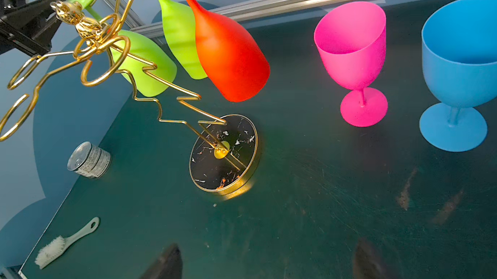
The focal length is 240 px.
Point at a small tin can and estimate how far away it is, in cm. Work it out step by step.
Position in the image: (90, 159)
Edges: (73, 153), (106, 169)
Apparent size = √((106 − 73)² + (169 − 153)²) = 37 px
Physical size ≈ 9.4 cm
Depth = focal length × physical size / apparent size = 240 × 9.4 / 37 = 61.0 cm
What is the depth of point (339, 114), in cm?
42.6
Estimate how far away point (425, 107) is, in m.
0.369
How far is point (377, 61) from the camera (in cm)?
29.2
